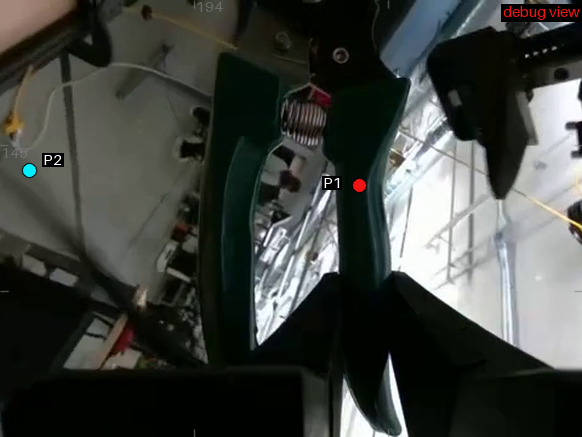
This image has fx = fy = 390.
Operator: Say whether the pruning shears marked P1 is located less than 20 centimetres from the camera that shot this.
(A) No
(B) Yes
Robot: (B) Yes
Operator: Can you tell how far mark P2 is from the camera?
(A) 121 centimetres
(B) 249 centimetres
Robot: (B) 249 centimetres
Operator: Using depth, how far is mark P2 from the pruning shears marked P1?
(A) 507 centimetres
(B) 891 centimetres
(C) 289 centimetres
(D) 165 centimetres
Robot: (C) 289 centimetres
